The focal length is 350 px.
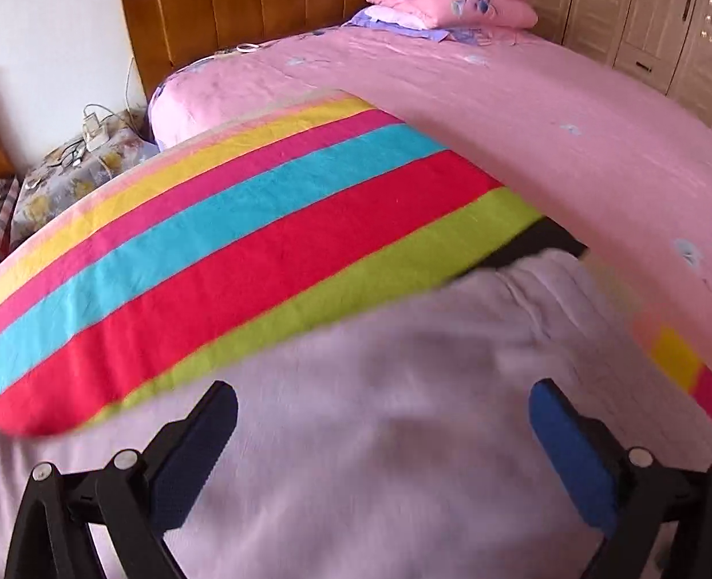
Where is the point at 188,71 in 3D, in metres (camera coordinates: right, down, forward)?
(-0.535, -0.662, 0.849)

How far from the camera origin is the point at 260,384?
0.488 ft

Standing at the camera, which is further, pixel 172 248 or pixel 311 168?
pixel 311 168

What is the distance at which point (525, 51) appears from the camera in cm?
94.0

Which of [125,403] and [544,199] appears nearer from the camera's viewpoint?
[125,403]

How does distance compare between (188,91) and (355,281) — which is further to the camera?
(188,91)

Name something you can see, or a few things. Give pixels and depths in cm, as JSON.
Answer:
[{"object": "pants", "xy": [386, 452], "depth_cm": 12.3}]

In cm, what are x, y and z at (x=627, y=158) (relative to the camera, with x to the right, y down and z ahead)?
(48.2, -23.7, 46.4)

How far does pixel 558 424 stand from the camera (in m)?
0.075

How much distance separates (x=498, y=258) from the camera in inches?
7.78

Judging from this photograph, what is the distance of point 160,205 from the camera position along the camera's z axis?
0.781 feet

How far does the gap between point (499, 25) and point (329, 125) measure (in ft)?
4.366

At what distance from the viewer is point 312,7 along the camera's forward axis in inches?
41.20

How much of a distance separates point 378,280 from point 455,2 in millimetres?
1208

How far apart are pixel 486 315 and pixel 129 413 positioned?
184 millimetres

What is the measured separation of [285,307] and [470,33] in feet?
4.277

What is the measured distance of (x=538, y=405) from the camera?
8.8 centimetres

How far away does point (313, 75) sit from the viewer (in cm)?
70.8
